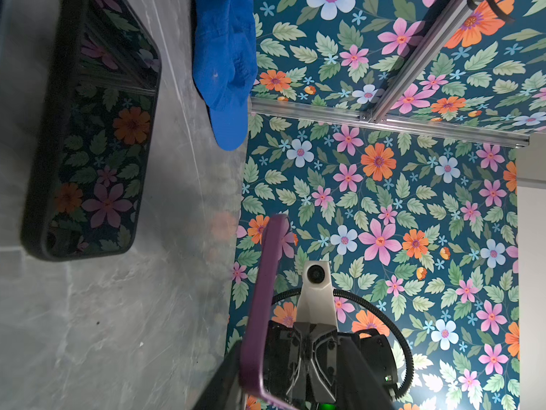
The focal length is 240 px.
Q: How should I move, left or right, to get my gripper in line with the dark phone located at [86, 179]?
A: Left
Q: What's the approach-axis offset to the dark phone located at [86, 179] from the fingertips? (in millimeters) Roughly is fine.
A: Roughly 72 mm
Q: In the wrist camera, up or down from the end effector centerline, how far is the dark phone located at [86, 179]? (in millimeters) Roughly is fine.
A: 44 mm up
